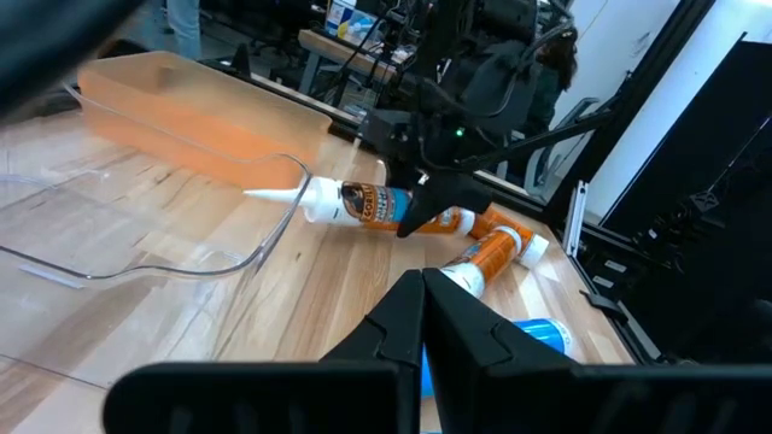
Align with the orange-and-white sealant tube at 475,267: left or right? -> right
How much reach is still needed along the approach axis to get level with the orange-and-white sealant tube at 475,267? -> 28.3 cm
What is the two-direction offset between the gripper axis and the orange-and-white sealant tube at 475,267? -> right: 8.2 cm / down: 13.6 cm
